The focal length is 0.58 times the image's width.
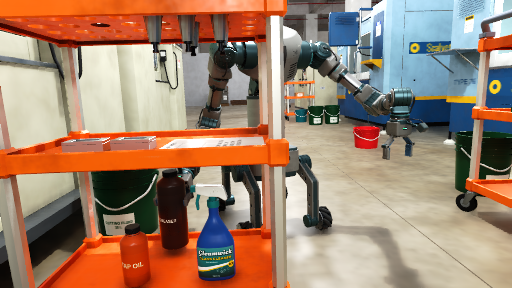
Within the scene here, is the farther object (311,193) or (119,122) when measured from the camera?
(119,122)

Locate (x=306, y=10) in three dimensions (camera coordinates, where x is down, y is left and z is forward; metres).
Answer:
(-7.945, -3.005, 17.849)

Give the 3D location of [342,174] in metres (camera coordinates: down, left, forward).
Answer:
(0.241, -0.683, 2.367)

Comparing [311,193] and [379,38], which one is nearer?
[311,193]

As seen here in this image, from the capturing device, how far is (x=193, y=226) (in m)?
1.52

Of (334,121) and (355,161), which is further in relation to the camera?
(334,121)

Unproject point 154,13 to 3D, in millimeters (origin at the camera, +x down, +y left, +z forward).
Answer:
(-268, 208, 615)

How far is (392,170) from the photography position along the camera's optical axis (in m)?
2.44

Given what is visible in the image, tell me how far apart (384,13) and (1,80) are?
14.499ft

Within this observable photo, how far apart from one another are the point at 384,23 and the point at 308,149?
2.26 m

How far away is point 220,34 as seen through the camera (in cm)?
68.1

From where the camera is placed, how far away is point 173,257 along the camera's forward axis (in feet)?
3.13

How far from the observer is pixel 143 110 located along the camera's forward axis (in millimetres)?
2381

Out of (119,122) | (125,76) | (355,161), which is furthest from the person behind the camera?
(355,161)

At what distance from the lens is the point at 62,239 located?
1.43 metres

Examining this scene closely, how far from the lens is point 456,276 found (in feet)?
3.46

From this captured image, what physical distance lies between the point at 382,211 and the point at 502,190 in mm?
559

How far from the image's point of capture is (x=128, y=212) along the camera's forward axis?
1.36m

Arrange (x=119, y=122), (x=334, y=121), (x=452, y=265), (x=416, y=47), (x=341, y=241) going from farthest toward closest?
(x=334, y=121)
(x=416, y=47)
(x=119, y=122)
(x=341, y=241)
(x=452, y=265)

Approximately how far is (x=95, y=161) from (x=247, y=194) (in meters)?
1.38

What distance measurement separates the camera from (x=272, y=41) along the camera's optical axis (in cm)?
63.7

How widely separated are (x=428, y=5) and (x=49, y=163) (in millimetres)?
4844

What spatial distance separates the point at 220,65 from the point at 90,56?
820mm
